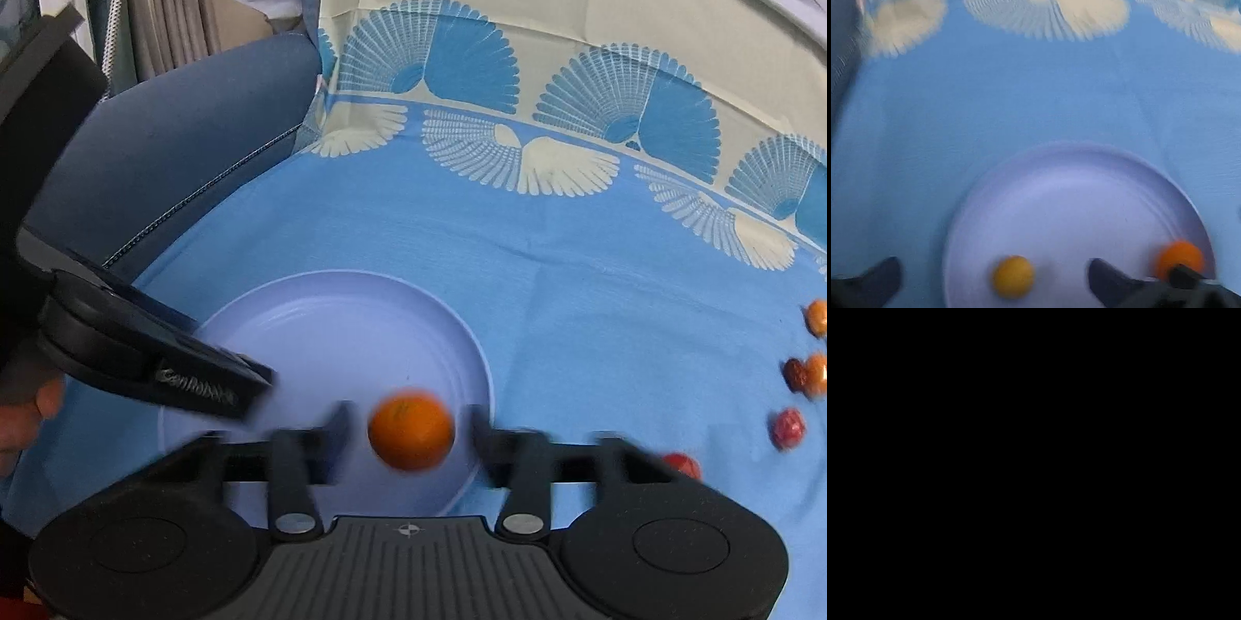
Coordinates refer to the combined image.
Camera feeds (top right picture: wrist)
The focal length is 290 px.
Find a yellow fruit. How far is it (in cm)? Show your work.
Location: (1013, 276)
Endpoints: (1012, 299), (1014, 255)
Size in the image = √((1014 - 1012)² + (299 - 255)²) = 44 px
Real size ≈ 3.0 cm
Depth = focal length × real size / size in the image = 290 × 3.0 / 44 = 19.8 cm
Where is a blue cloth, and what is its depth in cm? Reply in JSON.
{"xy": [1005, 105], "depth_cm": 29.3}
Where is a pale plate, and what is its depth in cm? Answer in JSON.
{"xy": [1068, 179], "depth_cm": 23.3}
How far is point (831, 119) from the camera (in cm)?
28.9
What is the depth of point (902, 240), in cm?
22.4
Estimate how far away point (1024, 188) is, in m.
0.230
